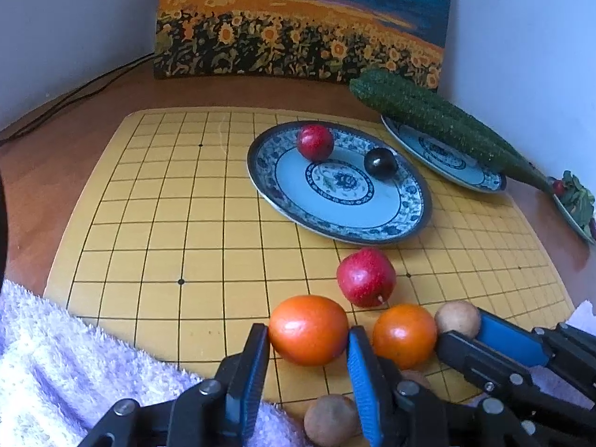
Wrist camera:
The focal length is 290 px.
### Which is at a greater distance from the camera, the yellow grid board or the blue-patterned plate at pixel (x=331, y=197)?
the blue-patterned plate

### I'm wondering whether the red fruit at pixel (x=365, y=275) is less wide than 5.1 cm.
yes

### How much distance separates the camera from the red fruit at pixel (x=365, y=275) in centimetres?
14.2 cm

